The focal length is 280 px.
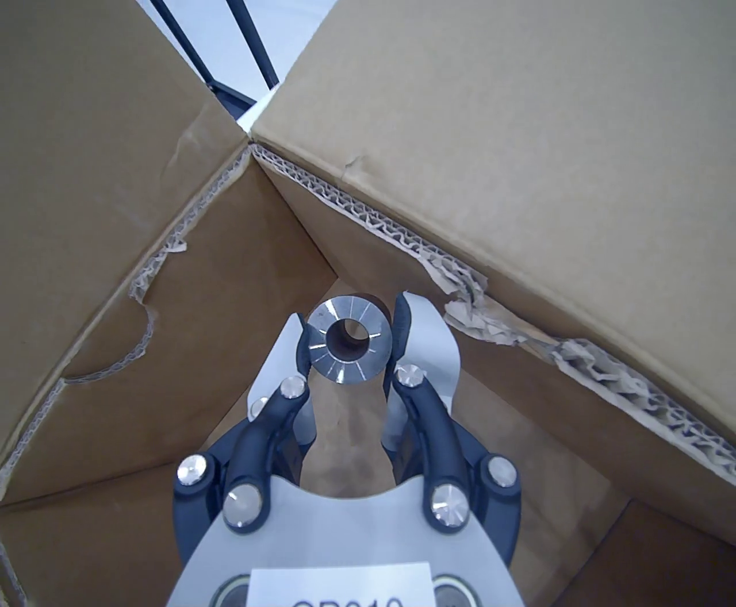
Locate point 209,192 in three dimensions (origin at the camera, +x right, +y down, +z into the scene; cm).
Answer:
(-6.9, -4.8, 12.2)

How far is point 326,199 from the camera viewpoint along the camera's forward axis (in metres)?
0.11

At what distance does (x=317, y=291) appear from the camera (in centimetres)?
24.7

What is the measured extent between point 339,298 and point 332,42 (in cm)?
11.0

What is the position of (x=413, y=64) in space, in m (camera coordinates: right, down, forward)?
(0.019, -0.088, 0.099)

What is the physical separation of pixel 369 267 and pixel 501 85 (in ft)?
0.33

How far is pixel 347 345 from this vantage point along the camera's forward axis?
0.377 ft

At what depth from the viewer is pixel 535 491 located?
19.5 centimetres

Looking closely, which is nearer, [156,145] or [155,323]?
[156,145]

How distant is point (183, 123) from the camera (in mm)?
101

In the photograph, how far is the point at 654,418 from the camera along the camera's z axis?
2.79 inches

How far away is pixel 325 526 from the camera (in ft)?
0.17

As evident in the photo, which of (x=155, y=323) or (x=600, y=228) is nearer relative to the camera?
(x=600, y=228)

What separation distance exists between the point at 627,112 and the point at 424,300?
0.284 feet

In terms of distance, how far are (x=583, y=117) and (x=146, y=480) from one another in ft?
1.04

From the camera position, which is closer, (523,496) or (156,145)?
(156,145)

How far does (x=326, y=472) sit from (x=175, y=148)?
0.24 meters

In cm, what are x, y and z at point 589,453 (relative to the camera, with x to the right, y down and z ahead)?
(14.2, 9.6, 16.8)

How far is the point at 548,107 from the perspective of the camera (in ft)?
0.27

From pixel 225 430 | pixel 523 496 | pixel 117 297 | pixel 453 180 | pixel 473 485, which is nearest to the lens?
pixel 473 485

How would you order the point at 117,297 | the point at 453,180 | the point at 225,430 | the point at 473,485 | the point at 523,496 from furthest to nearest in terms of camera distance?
1. the point at 225,430
2. the point at 523,496
3. the point at 117,297
4. the point at 453,180
5. the point at 473,485

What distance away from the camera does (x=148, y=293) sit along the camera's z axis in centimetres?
12.5

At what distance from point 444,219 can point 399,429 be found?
0.07 meters
